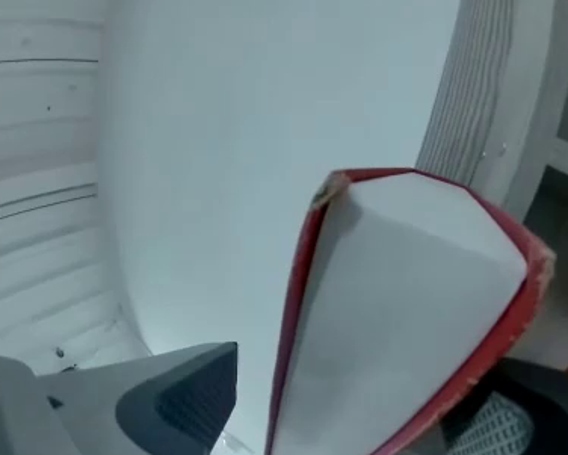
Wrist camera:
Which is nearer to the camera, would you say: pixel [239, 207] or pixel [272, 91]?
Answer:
Pixel [272, 91] is nearer.
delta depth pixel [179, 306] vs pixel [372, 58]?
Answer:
Around 18.1 inches, I think.
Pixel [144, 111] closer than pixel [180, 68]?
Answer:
No.
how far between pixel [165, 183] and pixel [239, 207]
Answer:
Just about 9.9 inches.
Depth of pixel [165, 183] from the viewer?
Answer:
The depth is 20.1 inches.
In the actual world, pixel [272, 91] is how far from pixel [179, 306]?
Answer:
Looks like 24.5 inches.
